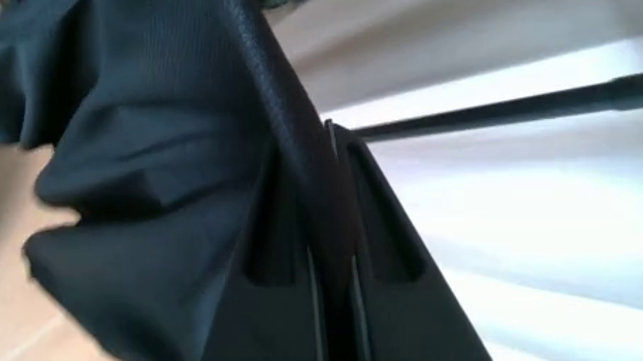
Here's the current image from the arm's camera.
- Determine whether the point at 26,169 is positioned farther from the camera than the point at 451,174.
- yes
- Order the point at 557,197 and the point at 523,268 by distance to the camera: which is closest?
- the point at 557,197
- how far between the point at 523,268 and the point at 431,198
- roughly 18.3 cm
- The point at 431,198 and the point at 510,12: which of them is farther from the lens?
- the point at 431,198
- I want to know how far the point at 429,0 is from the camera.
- roughly 61.7 cm
